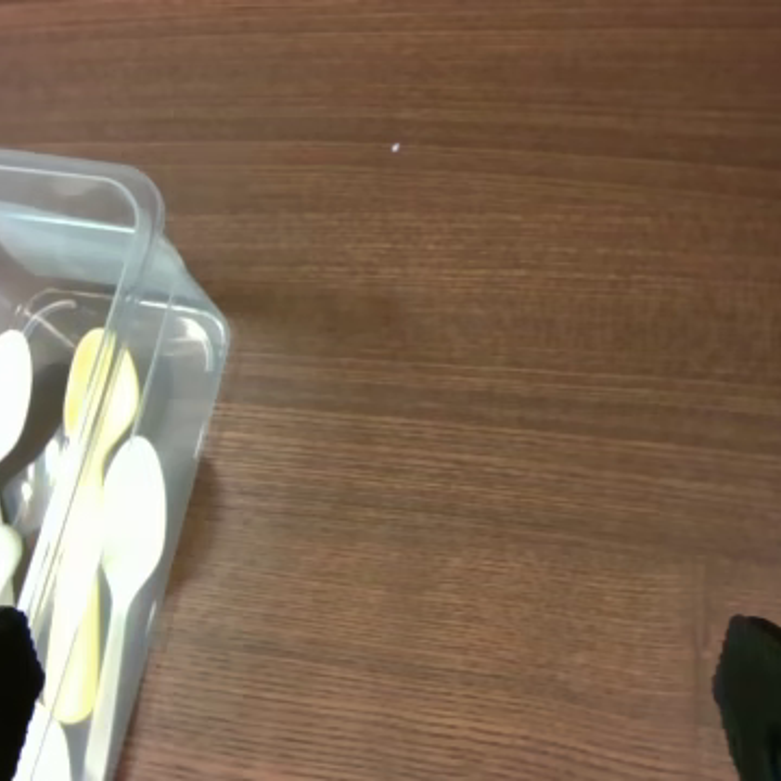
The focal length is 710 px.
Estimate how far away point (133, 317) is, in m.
0.237
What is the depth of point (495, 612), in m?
0.264
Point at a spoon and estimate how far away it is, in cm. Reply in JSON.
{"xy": [3, 372], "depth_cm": 30.5}
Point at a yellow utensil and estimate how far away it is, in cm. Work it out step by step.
Pixel: (74, 625)
Edges: (55, 716), (108, 357)
Span in pixels = √((108 - 55)² + (716 - 357)²) = 363 px
Physical span ≈ 13.9 cm
Distance from the camera = focal length · physical span / span in pixels = 710 · 13.9 / 363 = 27.2 cm
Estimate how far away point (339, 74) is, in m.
0.349
